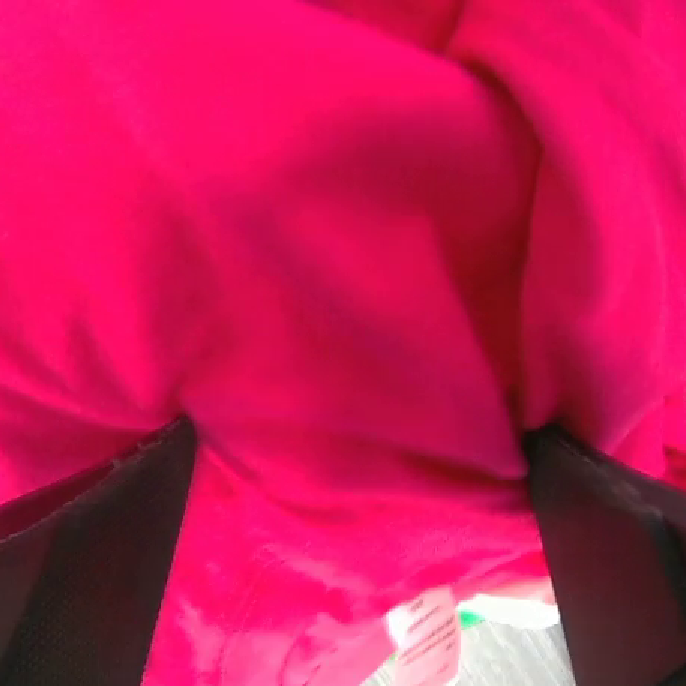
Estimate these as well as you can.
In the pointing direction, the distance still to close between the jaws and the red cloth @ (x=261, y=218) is 1.2 cm.
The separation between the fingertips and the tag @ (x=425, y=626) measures 6.2 cm.
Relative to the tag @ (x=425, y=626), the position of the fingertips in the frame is higher.
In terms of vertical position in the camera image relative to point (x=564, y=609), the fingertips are further up.
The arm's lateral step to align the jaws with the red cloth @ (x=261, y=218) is 1.9 cm left.
